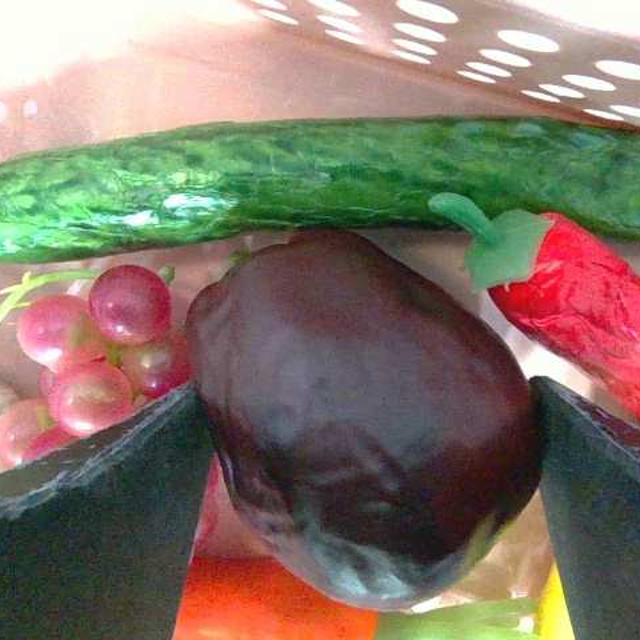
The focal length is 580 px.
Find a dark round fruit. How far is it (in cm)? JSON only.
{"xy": [363, 400], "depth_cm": 10.5}
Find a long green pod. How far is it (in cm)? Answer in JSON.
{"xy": [336, 180], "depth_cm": 12.2}
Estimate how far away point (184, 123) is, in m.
0.153
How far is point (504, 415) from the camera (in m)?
0.113
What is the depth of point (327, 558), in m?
0.109
